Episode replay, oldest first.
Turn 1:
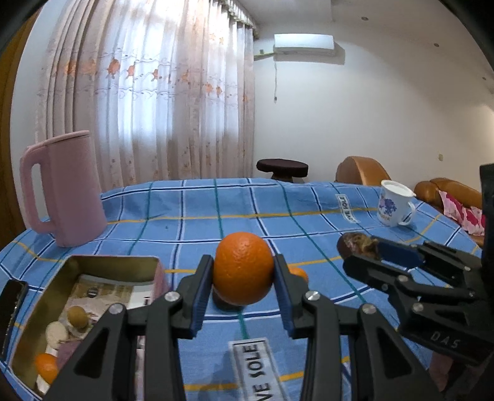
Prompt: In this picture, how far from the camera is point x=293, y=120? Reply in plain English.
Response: Around 236 cm.

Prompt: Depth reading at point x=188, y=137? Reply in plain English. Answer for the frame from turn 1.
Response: Around 135 cm.

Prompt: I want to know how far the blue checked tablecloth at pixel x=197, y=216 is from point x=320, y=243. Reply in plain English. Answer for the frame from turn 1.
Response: About 25 cm.

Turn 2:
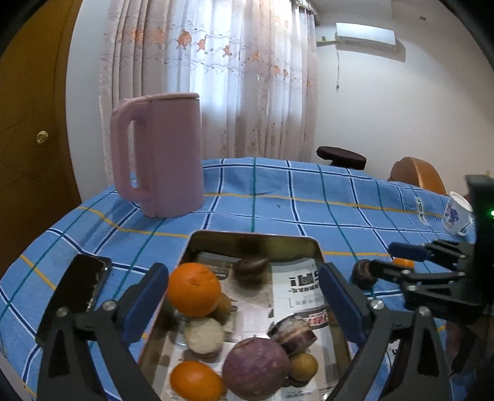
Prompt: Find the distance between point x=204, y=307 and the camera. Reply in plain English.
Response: Point x=204, y=307 sits about 13 cm away.

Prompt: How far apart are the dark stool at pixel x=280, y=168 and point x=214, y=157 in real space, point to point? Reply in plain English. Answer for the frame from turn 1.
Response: Estimated: 73 cm.

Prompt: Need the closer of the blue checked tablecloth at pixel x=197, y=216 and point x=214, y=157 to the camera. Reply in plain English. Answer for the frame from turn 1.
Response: That's the blue checked tablecloth at pixel x=197, y=216.

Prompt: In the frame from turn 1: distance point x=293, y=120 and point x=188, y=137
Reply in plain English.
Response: They're about 158 cm apart.

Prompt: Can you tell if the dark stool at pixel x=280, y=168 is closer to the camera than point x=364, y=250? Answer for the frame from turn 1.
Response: No.

